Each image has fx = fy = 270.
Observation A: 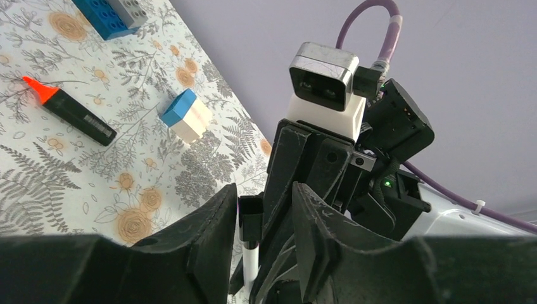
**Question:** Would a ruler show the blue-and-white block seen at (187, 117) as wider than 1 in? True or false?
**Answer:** True.

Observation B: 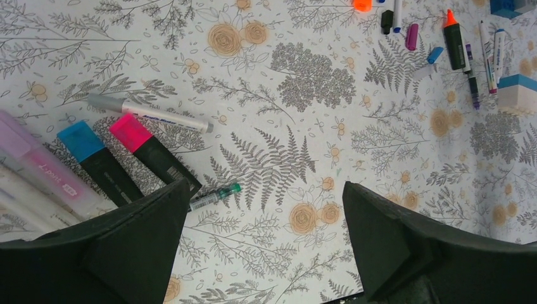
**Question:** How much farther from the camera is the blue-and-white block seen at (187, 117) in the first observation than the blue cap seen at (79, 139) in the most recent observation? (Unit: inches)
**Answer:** 6 in.

